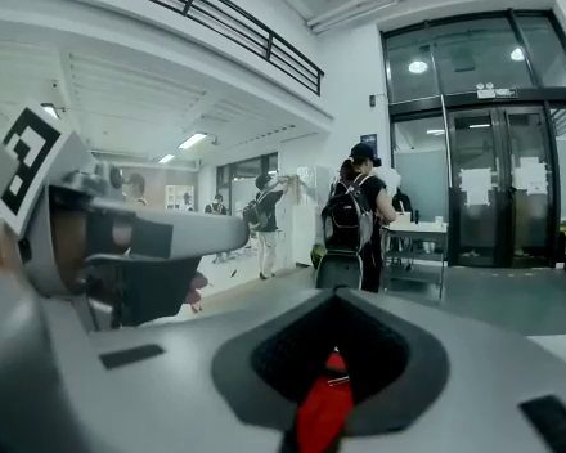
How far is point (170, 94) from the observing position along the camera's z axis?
2.44 m

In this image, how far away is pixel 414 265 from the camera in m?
2.38

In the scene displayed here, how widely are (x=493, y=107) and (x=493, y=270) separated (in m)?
2.44

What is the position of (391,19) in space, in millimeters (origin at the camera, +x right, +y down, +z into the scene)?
(1706, -3691, 1914)

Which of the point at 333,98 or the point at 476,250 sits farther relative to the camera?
the point at 333,98

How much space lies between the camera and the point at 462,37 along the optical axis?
1.35m

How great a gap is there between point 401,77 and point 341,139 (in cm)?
160.1

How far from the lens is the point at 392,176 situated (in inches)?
90.99

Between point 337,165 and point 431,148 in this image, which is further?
point 337,165

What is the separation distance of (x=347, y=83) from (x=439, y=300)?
3639 mm

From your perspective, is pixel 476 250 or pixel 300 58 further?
pixel 300 58

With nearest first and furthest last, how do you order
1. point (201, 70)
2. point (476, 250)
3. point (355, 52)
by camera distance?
point (201, 70), point (476, 250), point (355, 52)

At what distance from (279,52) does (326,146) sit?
5.823ft

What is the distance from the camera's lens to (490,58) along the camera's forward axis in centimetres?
115.8

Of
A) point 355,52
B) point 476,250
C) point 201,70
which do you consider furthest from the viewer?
point 355,52

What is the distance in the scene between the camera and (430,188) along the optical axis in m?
2.33

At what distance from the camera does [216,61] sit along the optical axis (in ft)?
5.34

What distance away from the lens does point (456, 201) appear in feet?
6.82

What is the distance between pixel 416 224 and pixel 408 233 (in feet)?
0.91

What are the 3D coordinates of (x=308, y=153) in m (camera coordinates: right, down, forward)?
(0.445, -1.388, 3.537)

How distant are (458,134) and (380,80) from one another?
1576 mm

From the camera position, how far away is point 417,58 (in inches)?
79.67

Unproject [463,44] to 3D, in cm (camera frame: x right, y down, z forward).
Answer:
(276.6, -294.3, 138.6)
